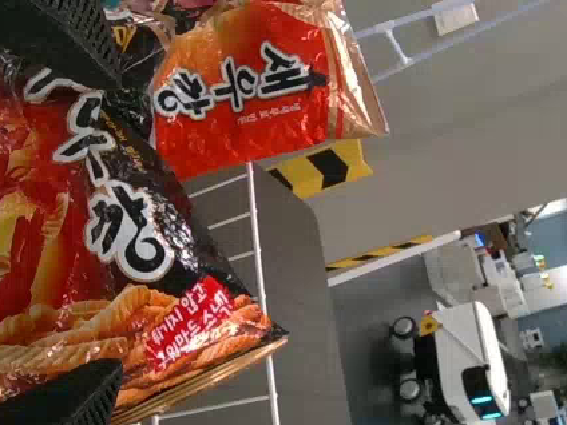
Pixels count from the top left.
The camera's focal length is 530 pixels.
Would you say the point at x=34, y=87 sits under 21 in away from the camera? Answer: yes
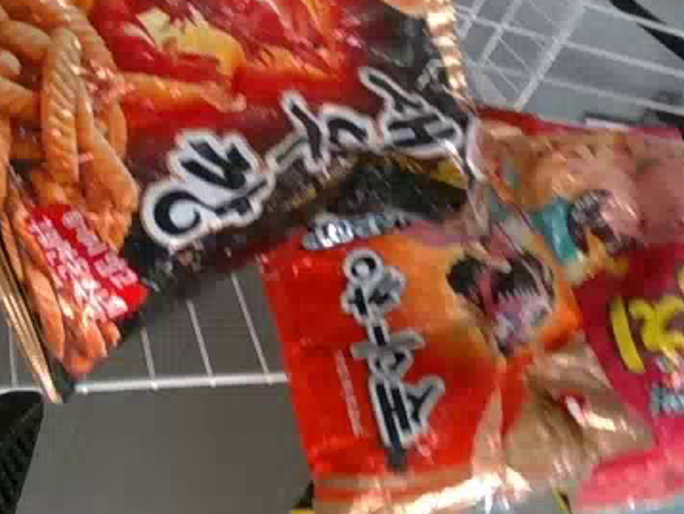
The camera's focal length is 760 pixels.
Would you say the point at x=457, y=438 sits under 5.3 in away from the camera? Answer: no
